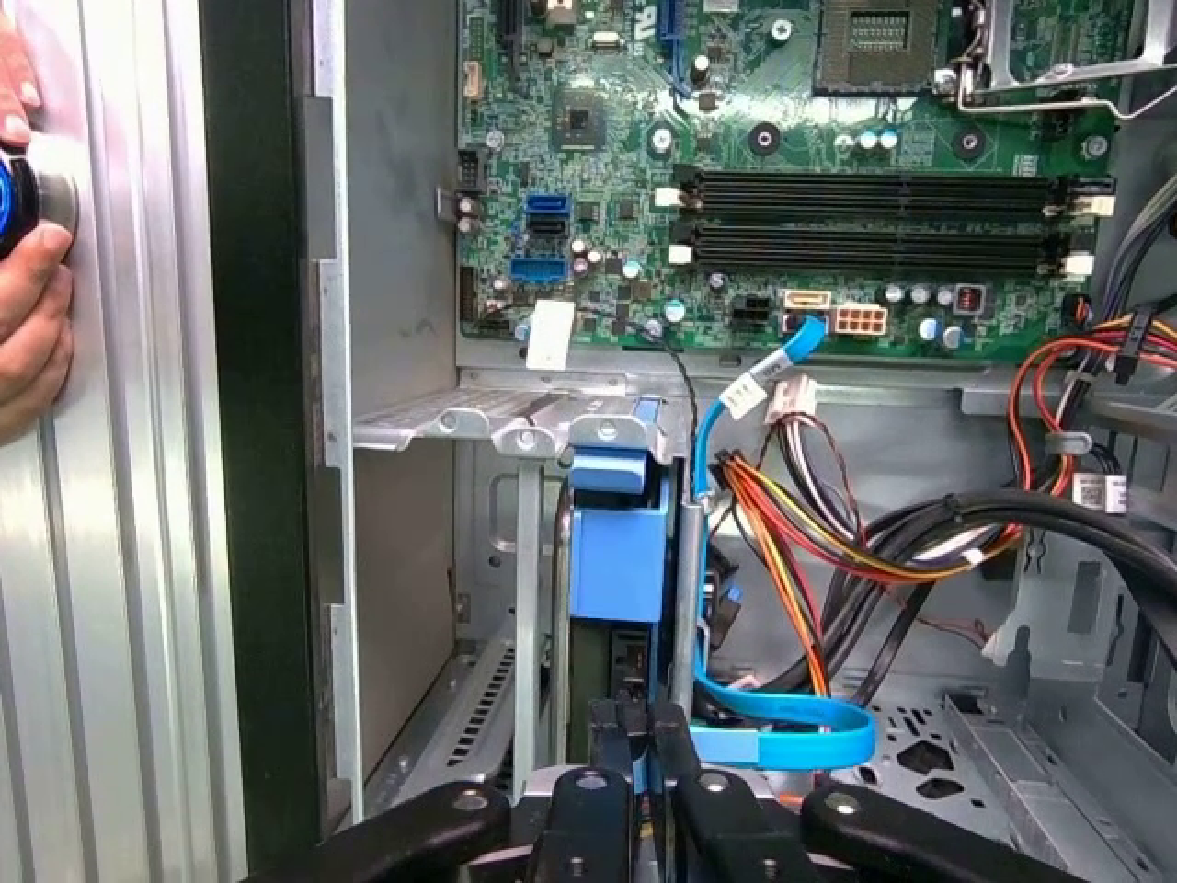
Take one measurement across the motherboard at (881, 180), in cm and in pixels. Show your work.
Physical span ≈ 23.8 cm
Edge pixels: (458, 180), (1111, 180)
Span in the image = 1111 - 458 = 653 px
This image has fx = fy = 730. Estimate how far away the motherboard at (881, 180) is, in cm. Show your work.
Depth = focal length · physical span / span in the image = 730 · 23.8 / 653 = 26.6 cm
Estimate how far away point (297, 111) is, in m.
0.144
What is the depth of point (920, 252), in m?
0.272
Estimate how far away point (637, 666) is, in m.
0.175
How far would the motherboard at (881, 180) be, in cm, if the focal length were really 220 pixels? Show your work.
Depth = focal length · physical span / span in the image = 220 · 23.8 / 653 = 8.0 cm
